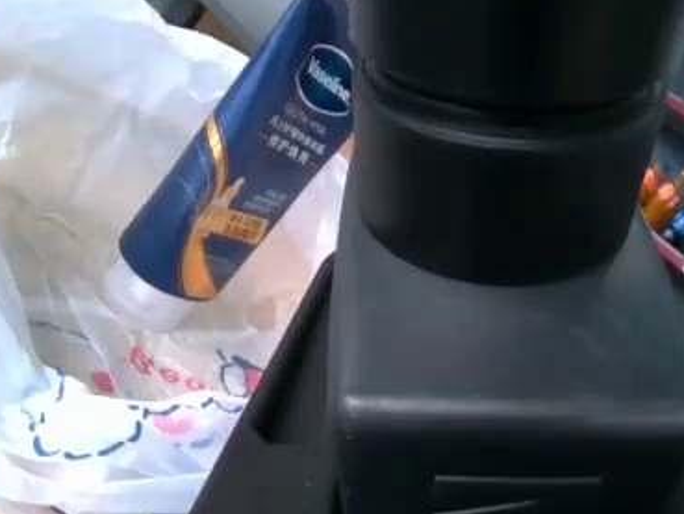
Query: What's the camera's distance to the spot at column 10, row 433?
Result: 185 millimetres.
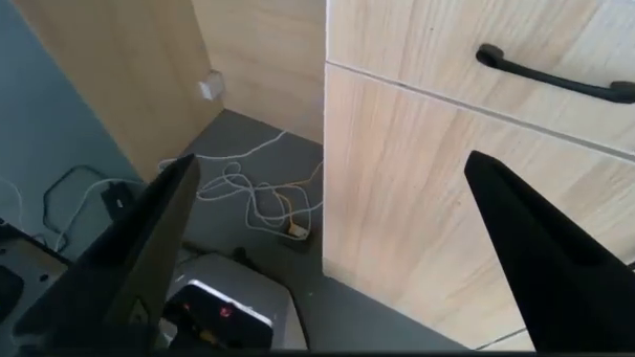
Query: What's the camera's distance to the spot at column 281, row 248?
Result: 1166 millimetres.
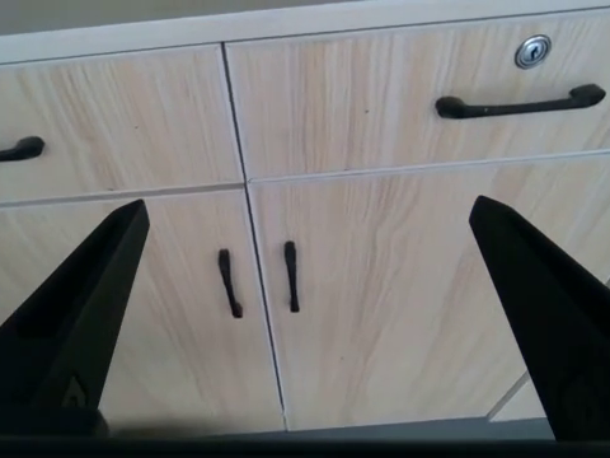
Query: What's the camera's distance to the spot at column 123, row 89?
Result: 287 millimetres.
